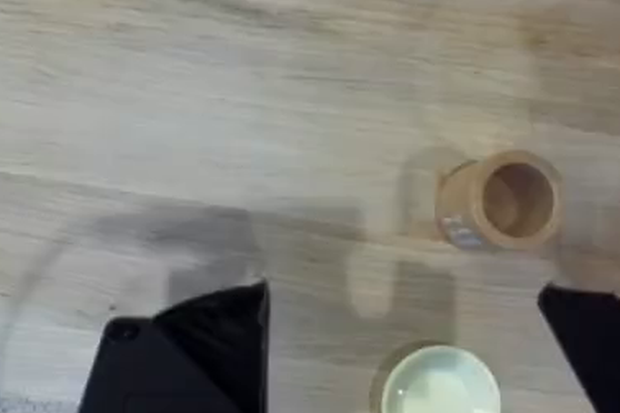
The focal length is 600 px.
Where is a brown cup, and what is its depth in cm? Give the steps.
Location: (512, 200)
Endpoints: (437, 200), (561, 200)
Size in pixels = 561 - 437 = 124 px
Actual size: about 7.4 cm
Depth = focal length * actual size / size in pixels = 600 * 7.4 / 124 = 35.8 cm
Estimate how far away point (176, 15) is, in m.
0.389
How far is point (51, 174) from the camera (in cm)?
38.1
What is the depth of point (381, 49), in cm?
39.9
